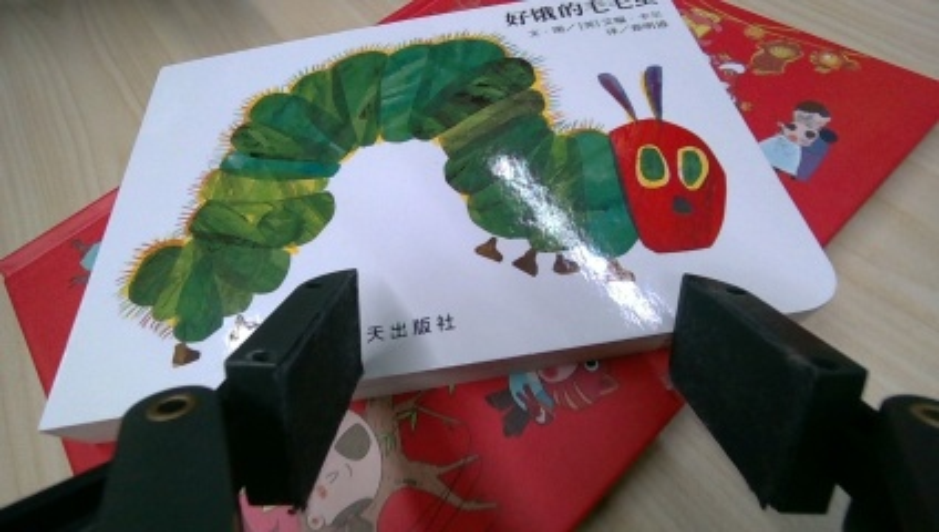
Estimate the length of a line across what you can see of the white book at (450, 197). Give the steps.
Real size ~ 16.9 cm
Opposite edges: (97, 258), (756, 146)
Size in the image = sqrt((756 - 97)**2 + (258 - 146)**2) = 668 px
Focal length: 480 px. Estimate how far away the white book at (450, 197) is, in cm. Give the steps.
Depth = focal length * real size / size in the image = 480 * 16.9 / 668 = 12.1 cm
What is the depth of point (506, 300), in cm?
10.6
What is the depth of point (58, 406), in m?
0.09
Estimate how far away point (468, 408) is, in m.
0.11
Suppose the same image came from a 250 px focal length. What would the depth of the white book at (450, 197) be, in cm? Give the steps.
Depth = focal length * real size / size in the image = 250 * 16.9 / 668 = 6.3 cm
